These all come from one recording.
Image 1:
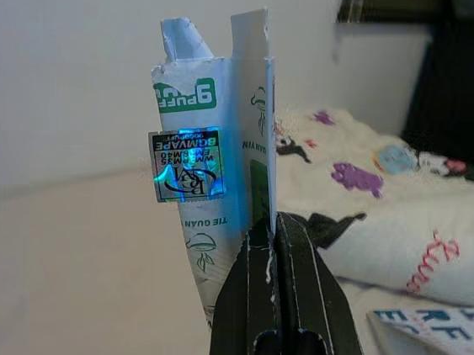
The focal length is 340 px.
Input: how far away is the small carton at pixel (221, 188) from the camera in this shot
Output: 0.118 m
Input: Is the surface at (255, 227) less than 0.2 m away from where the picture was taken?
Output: yep
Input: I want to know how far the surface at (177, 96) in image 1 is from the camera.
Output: 0.111 m
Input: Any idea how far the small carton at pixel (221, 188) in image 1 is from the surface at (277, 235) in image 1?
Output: 0.030 m
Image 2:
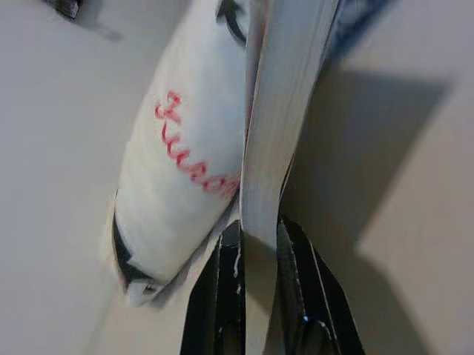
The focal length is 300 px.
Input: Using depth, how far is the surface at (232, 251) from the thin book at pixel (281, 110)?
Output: 0.042 m
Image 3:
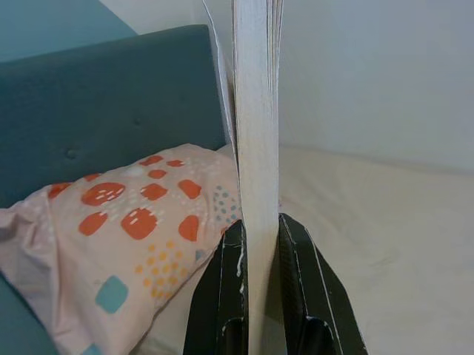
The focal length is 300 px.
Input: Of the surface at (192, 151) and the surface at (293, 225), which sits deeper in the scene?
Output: the surface at (192, 151)
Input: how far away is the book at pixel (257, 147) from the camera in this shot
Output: 0.095 m
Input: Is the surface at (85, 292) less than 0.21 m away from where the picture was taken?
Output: nope
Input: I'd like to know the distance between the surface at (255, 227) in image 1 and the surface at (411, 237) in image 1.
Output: 0.468 m
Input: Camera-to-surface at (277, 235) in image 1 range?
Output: 0.096 m
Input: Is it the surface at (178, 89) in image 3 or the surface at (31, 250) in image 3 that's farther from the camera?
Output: the surface at (178, 89) in image 3
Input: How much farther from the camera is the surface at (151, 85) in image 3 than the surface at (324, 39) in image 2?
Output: 0.774 m
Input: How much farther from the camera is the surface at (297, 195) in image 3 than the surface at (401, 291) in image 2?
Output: 0.780 m
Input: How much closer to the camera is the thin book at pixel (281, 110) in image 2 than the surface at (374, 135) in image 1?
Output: 0.877 m
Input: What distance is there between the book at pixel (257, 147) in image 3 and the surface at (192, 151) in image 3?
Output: 0.773 m
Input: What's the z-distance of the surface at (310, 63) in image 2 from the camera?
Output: 0.083 m
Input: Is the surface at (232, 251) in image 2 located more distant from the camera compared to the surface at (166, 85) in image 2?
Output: nope
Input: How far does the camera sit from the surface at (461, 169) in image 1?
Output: 0.793 m
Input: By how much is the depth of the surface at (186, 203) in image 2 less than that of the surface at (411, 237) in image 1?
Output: 0.227 m
